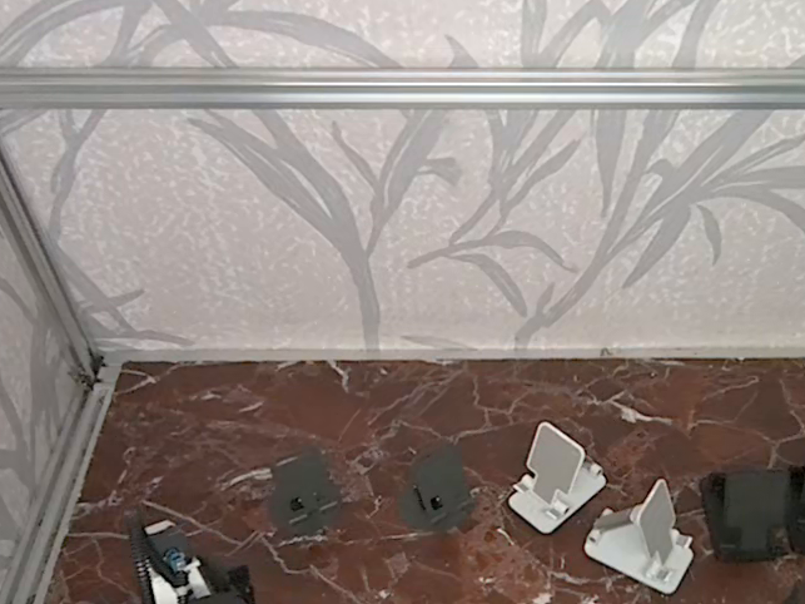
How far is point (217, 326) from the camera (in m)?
1.26
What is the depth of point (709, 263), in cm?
119.0
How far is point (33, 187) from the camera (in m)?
1.07
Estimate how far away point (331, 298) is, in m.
1.23
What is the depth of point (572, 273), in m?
1.20
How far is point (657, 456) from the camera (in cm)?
115.4
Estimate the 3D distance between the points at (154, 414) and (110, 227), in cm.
23.9
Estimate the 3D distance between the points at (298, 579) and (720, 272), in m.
0.66
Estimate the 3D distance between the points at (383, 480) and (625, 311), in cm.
40.3
